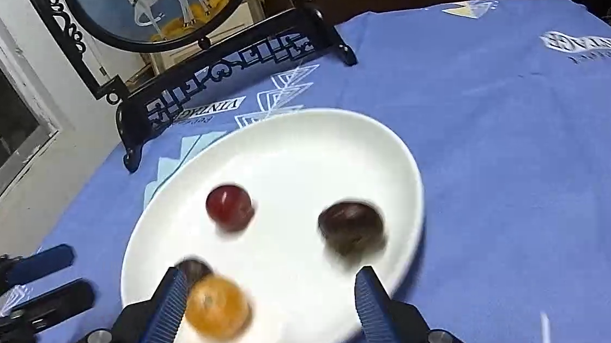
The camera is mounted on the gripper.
The breadth of the dark fruit at x=229, y=203 is about 0.041 meters.
The depth at the dark fruit at x=229, y=203 is 0.276 meters.
Taking depth into account, the dark fruit at x=229, y=203 and the plate at x=295, y=162 are 0.083 meters apart.
